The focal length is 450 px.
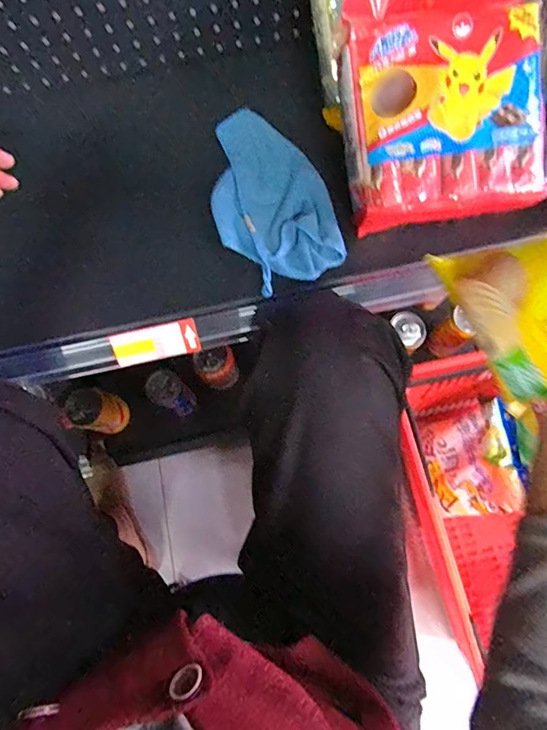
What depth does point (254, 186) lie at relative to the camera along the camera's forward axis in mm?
512

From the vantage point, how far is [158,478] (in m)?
0.849

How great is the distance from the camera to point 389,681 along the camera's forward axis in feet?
1.461

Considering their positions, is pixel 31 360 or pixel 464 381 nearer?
pixel 31 360

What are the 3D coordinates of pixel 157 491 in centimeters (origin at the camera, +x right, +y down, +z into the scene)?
(-21.6, 23.3, 84.6)

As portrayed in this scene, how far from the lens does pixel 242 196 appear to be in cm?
50.8

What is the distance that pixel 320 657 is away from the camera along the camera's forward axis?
396mm

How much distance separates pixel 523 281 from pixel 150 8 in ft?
1.622

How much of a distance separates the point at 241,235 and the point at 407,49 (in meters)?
0.235

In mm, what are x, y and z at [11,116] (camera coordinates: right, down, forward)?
(-342, -323, 569)

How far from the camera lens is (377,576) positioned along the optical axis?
44.9 cm

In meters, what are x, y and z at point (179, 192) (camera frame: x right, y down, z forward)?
(-0.148, -0.271, 0.697)

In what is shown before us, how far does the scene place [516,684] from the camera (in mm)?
338

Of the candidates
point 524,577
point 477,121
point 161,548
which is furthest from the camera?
point 161,548

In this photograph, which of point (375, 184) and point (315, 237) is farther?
point (315, 237)

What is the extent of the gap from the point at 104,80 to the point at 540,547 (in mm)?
687

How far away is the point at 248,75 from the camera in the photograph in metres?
0.595

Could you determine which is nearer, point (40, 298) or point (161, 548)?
point (40, 298)

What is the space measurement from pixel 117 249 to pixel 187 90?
25.9 centimetres

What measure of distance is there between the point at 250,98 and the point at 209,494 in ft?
2.150

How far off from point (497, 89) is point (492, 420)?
1.396 ft

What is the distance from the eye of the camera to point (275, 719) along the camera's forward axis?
1.024 ft

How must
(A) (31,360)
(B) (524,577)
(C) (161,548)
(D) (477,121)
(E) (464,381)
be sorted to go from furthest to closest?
(C) (161,548), (E) (464,381), (A) (31,360), (D) (477,121), (B) (524,577)
